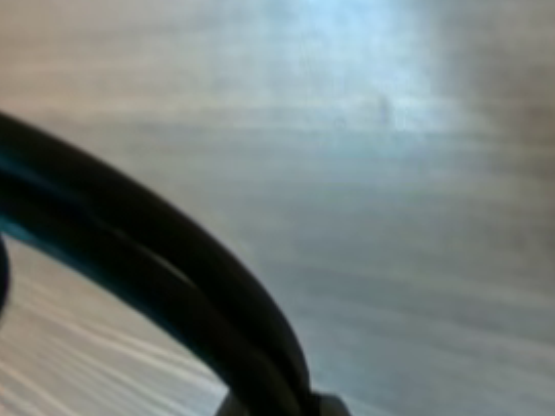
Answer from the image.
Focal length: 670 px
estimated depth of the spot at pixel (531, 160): 24.6 cm
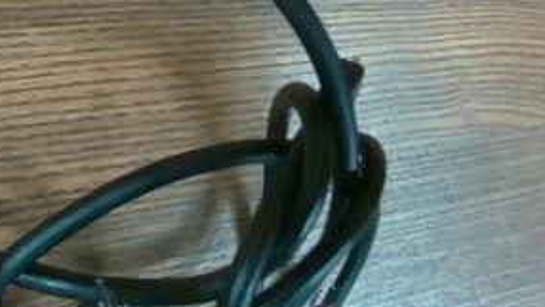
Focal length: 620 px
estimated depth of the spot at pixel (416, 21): 22.5 cm
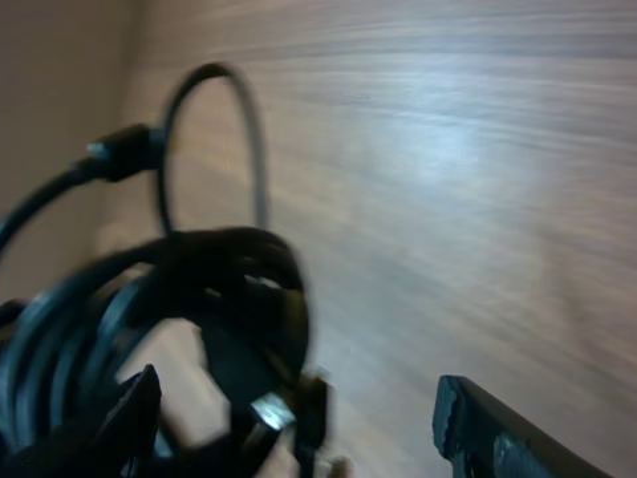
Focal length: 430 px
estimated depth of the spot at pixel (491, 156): 27.9 cm
